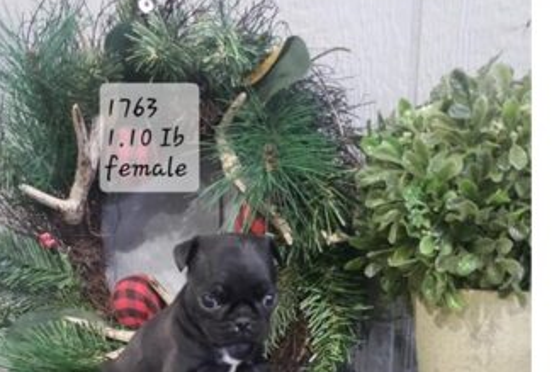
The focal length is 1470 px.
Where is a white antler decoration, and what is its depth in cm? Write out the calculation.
Position in the image: (80, 172)
Endpoints: (62, 214), (95, 118)
Apparent size = sqrt((95 - 62)^2 + (214 - 118)^2) = 102 px
Actual size: about 7.7 cm
Depth = focal length * actual size / apparent size = 1470 * 7.7 / 102 = 111.0 cm
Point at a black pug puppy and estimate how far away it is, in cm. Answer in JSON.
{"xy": [199, 345], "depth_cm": 119.0}
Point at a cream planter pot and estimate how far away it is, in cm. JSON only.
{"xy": [476, 360], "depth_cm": 105.8}
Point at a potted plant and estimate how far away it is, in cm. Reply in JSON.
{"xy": [457, 238], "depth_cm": 105.6}
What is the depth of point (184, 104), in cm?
108.5
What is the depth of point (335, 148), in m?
1.14
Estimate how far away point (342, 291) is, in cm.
114.8
